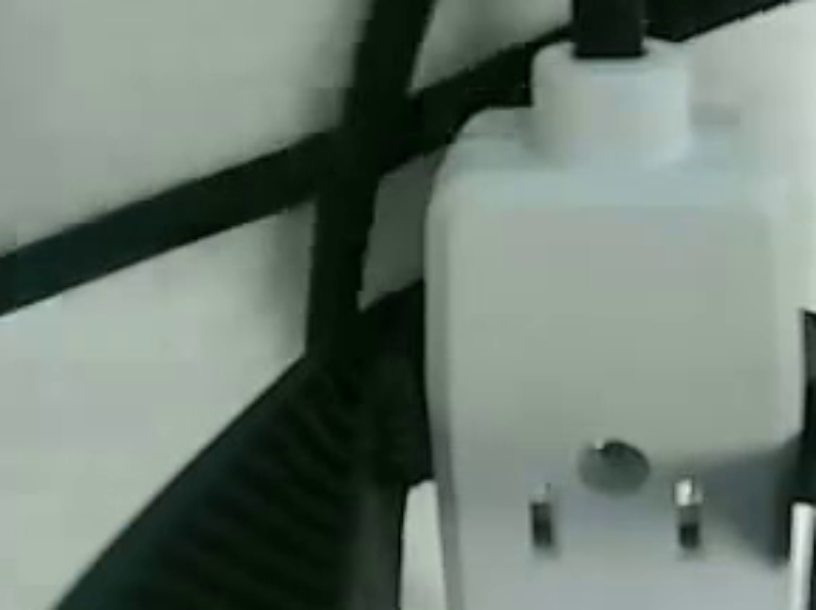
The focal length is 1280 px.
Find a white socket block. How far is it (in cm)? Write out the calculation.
Position in the image: (605, 348)
Edges: (427, 365), (803, 365)
Size in the image = 803 − 427 = 376 px
Real size ≈ 3.0 cm
Distance = focal length × real size ÷ size in the image = 1280 × 3.0 ÷ 376 = 10.2 cm
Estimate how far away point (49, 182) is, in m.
0.116
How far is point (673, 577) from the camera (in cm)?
10.8
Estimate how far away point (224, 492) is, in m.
0.097
